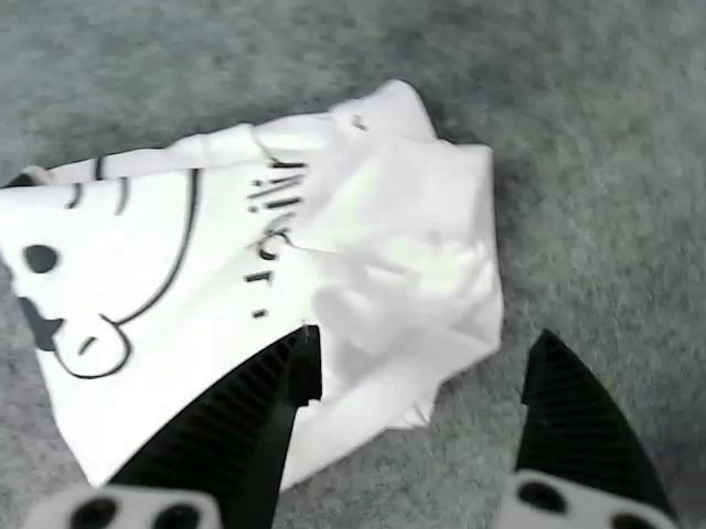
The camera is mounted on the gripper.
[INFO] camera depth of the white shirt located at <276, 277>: 193 mm
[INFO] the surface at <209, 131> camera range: 189 mm
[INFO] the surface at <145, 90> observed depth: 185 mm
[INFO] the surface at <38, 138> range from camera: 188 mm
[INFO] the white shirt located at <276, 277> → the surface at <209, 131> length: 60 mm
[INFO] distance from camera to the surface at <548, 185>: 196 mm
